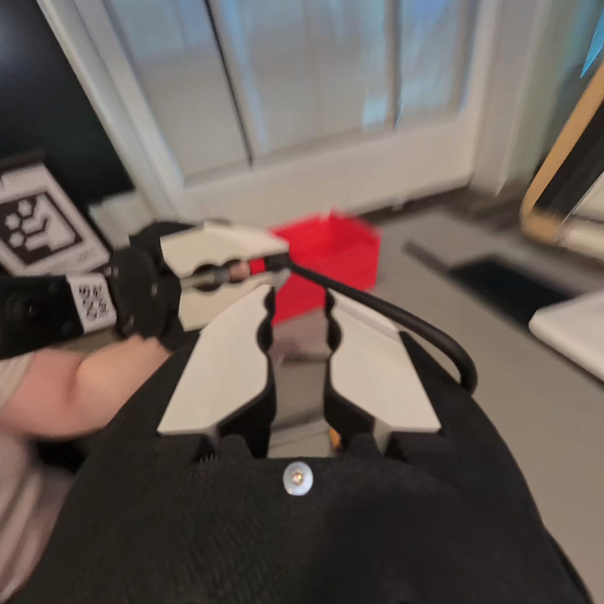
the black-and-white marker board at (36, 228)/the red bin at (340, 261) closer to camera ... red bin
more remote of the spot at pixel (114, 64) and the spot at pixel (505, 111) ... spot at pixel (505, 111)
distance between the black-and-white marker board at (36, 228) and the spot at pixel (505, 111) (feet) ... 12
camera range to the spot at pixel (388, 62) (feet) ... 8
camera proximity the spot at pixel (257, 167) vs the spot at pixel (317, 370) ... spot at pixel (317, 370)
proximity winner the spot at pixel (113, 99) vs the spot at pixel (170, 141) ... spot at pixel (113, 99)
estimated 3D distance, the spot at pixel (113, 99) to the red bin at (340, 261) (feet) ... 9
